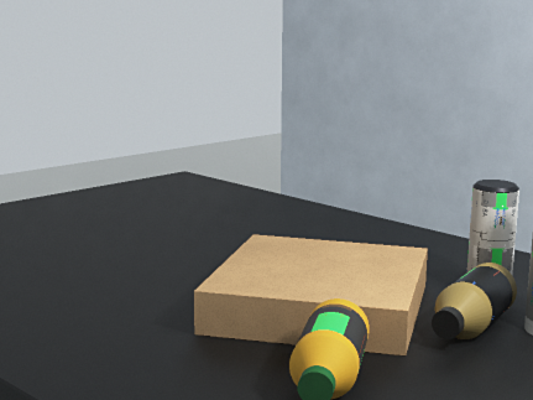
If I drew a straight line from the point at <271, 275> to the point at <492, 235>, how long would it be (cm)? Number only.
26
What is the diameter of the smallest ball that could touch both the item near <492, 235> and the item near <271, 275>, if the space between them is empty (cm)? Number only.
5
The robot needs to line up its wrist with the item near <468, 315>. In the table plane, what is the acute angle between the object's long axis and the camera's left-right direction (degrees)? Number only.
56
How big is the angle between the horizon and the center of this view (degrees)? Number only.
14
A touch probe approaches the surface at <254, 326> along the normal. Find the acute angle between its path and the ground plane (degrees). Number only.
0
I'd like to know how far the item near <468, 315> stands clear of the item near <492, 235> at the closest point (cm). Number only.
3
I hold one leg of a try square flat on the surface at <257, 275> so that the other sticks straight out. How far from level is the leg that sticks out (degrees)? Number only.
90
